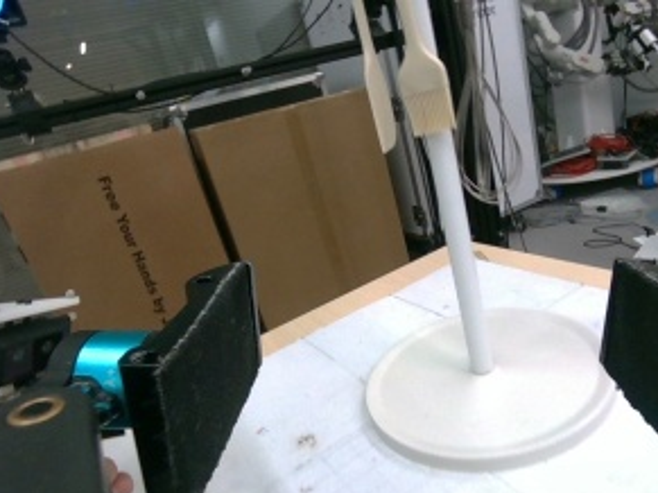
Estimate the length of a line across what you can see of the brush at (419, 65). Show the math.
True size ≈ 2.7 cm
Opposite edges: (400, 71), (439, 61)
Size in the image = √((439 - 400)² + (71 - 61)²) = 40 px
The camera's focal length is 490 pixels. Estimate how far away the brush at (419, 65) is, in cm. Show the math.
Distance = focal length × true size / size in the image = 490 × 2.7 / 40 = 33.1 cm
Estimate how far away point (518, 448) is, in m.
0.329
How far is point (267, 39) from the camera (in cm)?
281.2
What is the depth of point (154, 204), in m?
1.774
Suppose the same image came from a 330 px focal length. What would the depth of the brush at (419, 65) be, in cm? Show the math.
Distance = focal length × true size / size in the image = 330 × 2.7 / 40 = 22.3 cm
